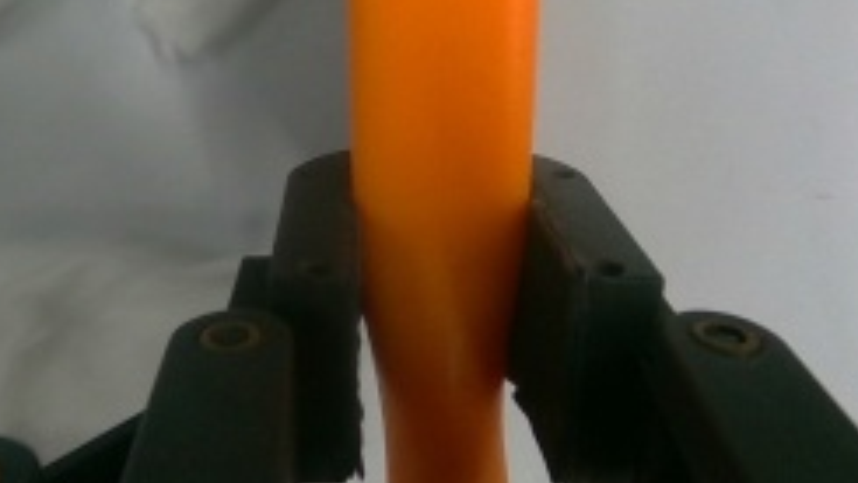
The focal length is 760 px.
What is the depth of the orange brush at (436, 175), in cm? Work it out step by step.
Real span ~ 2.1 cm
Opposite edges: (351, 175), (530, 175)
Apparent span = 530 - 351 = 179 px
Depth = focal length * real span / apparent span = 760 * 2.1 / 179 = 8.9 cm
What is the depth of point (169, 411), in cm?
6.2
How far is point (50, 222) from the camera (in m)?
0.138
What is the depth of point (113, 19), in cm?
13.6
